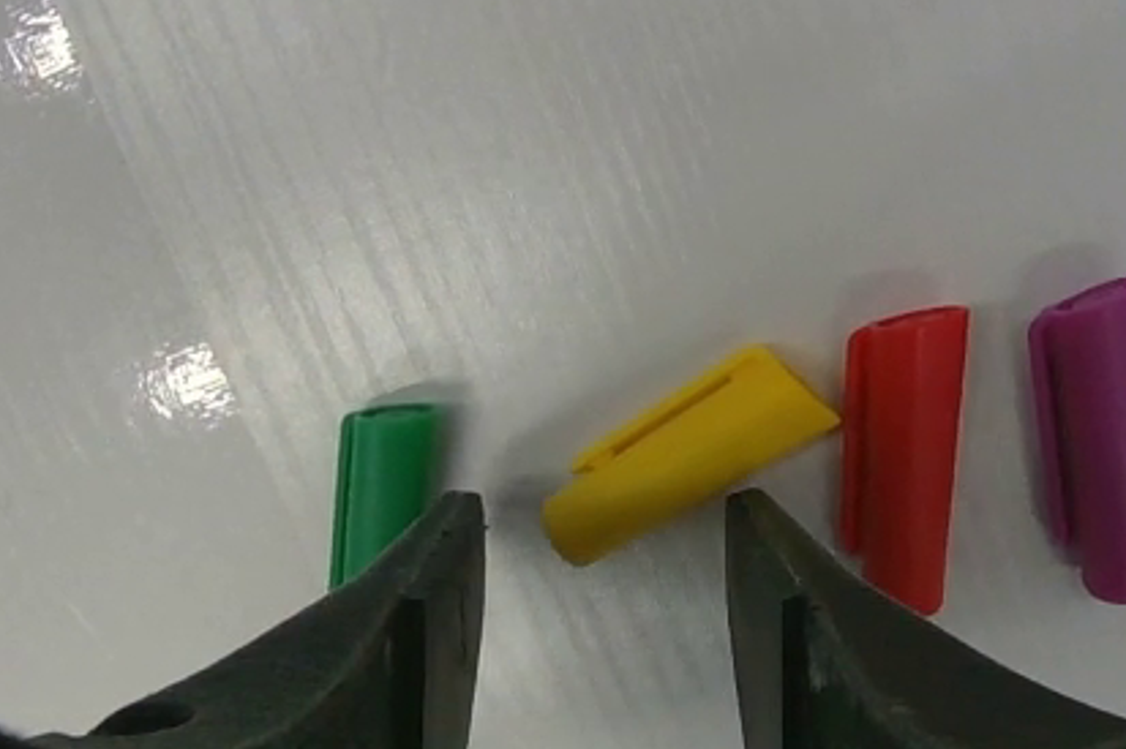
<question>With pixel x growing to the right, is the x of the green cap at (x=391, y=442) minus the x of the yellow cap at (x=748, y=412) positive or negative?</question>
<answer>negative</answer>
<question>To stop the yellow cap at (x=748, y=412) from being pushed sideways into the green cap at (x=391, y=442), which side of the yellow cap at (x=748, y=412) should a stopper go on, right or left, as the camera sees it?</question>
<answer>left</answer>
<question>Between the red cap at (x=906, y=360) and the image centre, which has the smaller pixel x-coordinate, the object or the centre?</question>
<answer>the centre</answer>
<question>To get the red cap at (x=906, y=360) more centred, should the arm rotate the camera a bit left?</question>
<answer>no</answer>
